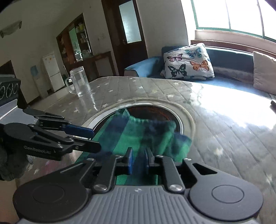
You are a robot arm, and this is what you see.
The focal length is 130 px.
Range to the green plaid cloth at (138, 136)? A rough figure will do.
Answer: 23 centimetres
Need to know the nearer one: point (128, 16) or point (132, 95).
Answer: Point (132, 95)
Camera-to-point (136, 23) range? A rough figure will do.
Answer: 209 centimetres
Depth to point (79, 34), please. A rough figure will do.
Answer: 283 centimetres
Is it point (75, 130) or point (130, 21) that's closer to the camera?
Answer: Point (75, 130)
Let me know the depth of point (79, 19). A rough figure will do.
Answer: 241 centimetres
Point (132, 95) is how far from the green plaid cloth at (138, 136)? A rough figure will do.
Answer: 28 centimetres
